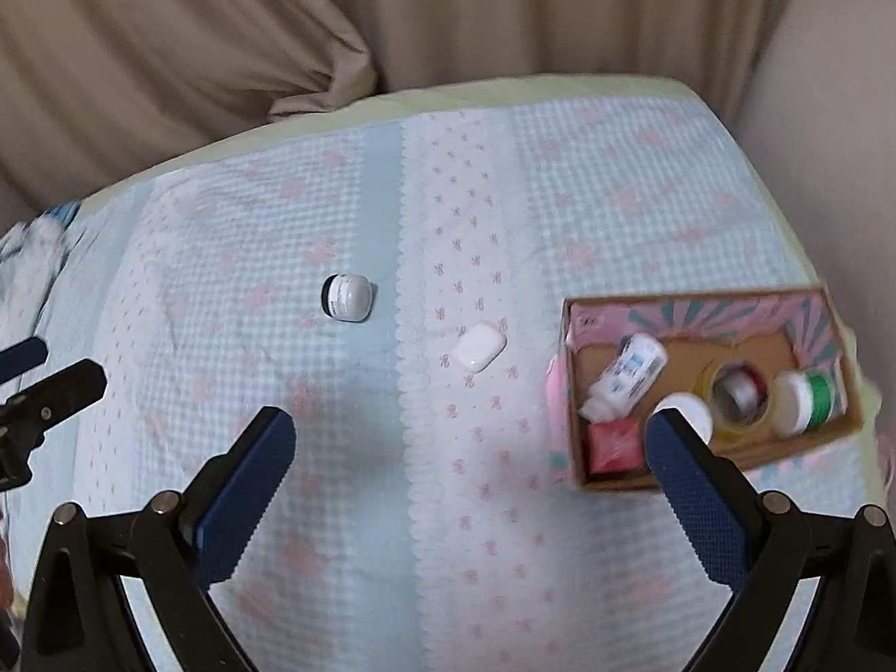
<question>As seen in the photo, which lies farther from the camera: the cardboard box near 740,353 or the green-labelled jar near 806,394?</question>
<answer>My answer is the cardboard box.</answer>
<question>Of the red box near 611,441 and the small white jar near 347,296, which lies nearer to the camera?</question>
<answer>The red box, it seems.</answer>
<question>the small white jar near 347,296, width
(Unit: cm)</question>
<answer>Around 6.5 cm across.</answer>
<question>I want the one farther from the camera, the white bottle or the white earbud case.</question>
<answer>The more distant is the white earbud case.</answer>
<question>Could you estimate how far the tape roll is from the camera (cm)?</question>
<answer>About 34.3 cm.</answer>
